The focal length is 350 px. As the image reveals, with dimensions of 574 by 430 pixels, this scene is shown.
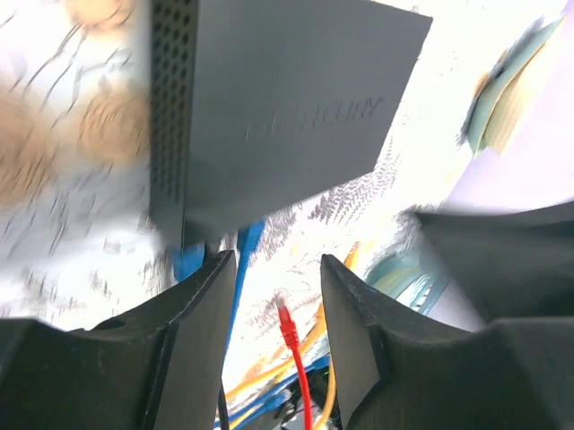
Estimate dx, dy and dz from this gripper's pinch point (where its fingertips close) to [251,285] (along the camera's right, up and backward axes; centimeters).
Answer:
(-1.9, -3.1, -10.6)

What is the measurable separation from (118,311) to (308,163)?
0.385ft

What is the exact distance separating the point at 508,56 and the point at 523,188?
285mm

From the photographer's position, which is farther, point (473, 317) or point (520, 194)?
point (520, 194)

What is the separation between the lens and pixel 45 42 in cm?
9.3

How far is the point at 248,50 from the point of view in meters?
0.115

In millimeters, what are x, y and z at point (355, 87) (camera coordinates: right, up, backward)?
(37, 65, -173)

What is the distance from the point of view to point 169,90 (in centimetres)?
11.4

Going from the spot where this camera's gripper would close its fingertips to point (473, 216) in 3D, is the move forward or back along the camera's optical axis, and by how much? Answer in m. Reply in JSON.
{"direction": "forward", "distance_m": 0.035}

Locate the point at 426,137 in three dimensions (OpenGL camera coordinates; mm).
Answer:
(160, 88, -382)

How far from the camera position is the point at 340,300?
99 mm

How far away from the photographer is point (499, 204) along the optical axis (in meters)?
0.671

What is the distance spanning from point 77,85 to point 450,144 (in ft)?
1.581

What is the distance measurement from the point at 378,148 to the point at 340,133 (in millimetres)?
59

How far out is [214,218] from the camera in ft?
0.477

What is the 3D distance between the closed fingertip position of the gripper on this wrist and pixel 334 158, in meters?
0.075

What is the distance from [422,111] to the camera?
33.2 centimetres

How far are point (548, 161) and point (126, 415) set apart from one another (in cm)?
76.8

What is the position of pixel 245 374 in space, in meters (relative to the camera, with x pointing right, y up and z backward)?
(-0.035, -0.156, -0.350)

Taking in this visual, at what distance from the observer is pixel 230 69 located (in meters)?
0.113

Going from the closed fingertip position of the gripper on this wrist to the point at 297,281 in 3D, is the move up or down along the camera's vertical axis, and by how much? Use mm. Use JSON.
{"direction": "down", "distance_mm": 40}

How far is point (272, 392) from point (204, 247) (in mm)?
360

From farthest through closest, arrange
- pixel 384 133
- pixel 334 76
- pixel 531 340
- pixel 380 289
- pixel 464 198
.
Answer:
1. pixel 464 198
2. pixel 380 289
3. pixel 384 133
4. pixel 334 76
5. pixel 531 340

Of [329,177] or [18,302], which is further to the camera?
[329,177]

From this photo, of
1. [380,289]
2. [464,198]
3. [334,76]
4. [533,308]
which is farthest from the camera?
[464,198]

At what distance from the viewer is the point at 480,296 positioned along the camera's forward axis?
180 millimetres

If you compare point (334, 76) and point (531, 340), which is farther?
point (334, 76)
